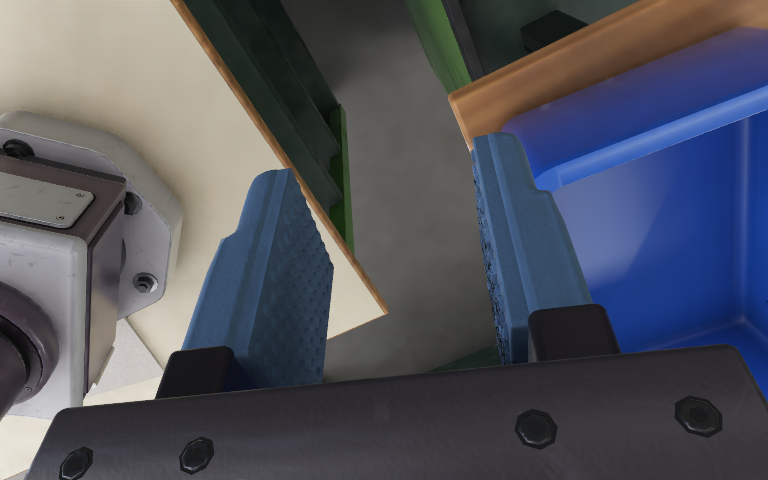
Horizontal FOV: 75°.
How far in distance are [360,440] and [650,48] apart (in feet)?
1.025

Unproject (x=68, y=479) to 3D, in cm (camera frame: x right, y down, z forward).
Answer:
(-4.2, 3.2, 6.7)

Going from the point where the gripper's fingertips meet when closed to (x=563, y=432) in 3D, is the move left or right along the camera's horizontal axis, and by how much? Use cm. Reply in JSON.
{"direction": "right", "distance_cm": 1.8}

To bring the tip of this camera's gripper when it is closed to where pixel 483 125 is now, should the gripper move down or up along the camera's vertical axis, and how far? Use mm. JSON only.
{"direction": "up", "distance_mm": 63}

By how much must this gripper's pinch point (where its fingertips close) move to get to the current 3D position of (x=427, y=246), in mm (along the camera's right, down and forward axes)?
(141, 29, 1534)

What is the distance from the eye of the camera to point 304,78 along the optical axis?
1188 millimetres

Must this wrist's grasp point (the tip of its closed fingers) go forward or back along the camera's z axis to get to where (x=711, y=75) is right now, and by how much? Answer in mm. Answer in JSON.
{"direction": "forward", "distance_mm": 119}

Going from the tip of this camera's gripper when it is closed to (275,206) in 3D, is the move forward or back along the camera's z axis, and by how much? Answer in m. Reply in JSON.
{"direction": "back", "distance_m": 0.020}

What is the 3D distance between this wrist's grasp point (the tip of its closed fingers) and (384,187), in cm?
140.8

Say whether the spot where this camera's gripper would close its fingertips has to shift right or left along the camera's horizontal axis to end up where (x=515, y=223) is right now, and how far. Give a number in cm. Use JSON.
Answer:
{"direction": "right", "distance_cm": 2.1}

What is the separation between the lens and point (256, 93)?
28.86 inches

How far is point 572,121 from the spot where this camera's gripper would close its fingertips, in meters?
0.177

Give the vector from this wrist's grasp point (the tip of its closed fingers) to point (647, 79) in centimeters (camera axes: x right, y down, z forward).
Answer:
(14.1, -8.0, 14.4)

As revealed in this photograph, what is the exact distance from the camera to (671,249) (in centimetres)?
37.5

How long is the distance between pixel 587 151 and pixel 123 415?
20.3 cm

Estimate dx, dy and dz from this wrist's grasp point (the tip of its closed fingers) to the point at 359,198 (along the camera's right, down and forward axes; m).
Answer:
(-0.078, -0.119, 1.414)

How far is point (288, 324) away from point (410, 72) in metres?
1.331

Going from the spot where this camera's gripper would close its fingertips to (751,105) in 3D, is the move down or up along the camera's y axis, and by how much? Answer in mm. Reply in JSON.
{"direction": "up", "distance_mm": 48}

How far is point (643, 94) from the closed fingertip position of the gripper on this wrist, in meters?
0.198

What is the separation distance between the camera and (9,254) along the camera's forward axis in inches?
14.43
